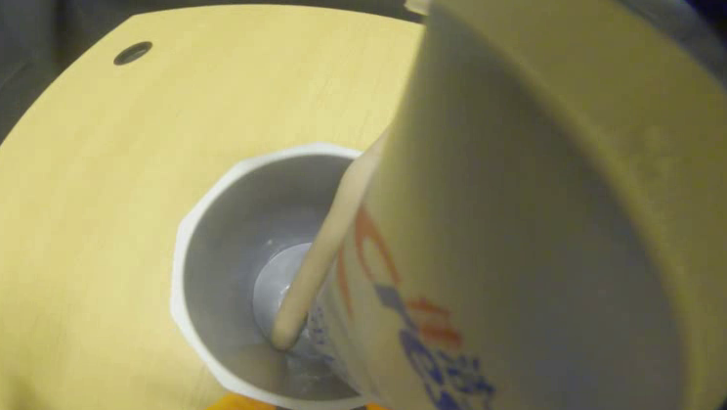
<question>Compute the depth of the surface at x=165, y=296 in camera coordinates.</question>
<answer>16 cm</answer>
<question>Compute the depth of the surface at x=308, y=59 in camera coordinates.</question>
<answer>28 cm</answer>
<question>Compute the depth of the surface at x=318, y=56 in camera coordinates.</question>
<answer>29 cm</answer>
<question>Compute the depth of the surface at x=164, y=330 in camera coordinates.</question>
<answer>15 cm</answer>
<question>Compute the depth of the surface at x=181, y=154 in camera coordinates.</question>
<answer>21 cm</answer>
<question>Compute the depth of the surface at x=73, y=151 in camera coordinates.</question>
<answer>20 cm</answer>
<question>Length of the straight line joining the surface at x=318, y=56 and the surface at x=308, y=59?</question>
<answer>1 cm</answer>
